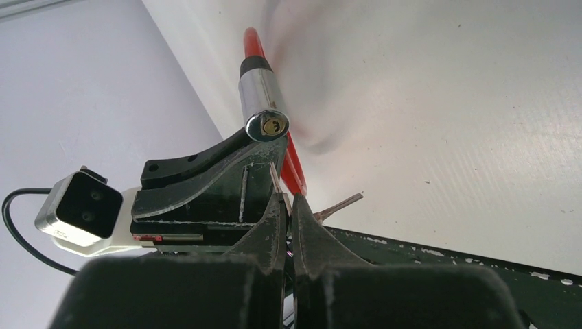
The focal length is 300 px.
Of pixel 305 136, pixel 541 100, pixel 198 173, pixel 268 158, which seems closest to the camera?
pixel 541 100

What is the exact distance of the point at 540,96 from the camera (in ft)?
0.478

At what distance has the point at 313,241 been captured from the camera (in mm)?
87

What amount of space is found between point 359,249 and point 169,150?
0.579 meters

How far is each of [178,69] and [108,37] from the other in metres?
0.184

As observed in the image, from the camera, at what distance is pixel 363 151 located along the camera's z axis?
11.50 inches

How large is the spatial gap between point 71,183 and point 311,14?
22.9cm

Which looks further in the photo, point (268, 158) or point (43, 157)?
point (43, 157)

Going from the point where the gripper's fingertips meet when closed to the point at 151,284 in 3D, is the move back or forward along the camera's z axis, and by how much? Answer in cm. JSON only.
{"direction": "back", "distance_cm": 11.8}

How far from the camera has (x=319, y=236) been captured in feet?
0.297

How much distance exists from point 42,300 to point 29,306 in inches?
0.98

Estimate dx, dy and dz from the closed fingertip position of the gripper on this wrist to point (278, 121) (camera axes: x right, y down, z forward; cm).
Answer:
(-0.7, -4.0, 1.4)

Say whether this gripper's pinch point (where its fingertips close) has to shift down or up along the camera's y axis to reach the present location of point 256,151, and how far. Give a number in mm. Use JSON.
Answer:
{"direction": "up", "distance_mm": 26}

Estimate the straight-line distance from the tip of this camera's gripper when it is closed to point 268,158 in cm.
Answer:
5.7

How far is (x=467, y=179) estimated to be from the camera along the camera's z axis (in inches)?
8.14

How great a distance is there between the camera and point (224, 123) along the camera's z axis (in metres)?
0.698

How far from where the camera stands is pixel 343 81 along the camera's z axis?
0.263 meters

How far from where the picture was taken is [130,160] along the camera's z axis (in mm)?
746

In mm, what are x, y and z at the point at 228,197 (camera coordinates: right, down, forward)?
(-47, 24, 217)

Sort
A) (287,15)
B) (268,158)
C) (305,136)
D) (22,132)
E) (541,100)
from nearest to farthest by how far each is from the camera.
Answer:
(541,100), (268,158), (287,15), (305,136), (22,132)

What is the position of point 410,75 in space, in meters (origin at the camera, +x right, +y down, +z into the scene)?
(0.080, -0.061, 0.203)

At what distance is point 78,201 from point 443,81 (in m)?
0.258

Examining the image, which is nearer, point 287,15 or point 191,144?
point 287,15

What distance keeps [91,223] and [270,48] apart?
24.8 cm

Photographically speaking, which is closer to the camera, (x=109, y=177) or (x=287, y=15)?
(x=287, y=15)

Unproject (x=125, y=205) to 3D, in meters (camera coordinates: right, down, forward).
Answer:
(-0.133, 0.033, 0.233)

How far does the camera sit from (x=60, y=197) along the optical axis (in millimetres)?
197
